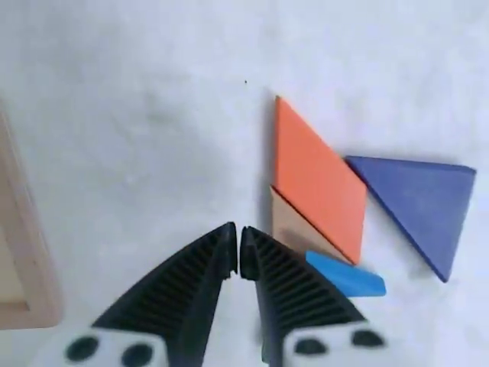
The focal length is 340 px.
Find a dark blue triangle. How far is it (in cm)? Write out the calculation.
Location: (420, 199)
Opposite edges: (394, 220), (462, 165)
Apparent size = √((462 - 394)² + (220 - 165)²) = 87 px
Physical size ≈ 3.1 cm
Depth = focal length × physical size / apparent size = 340 × 3.1 / 87 = 12.1 cm
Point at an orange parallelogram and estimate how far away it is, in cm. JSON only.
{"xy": [316, 184], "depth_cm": 13.0}
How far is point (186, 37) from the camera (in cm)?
12.3
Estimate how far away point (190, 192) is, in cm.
14.1
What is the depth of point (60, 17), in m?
0.122
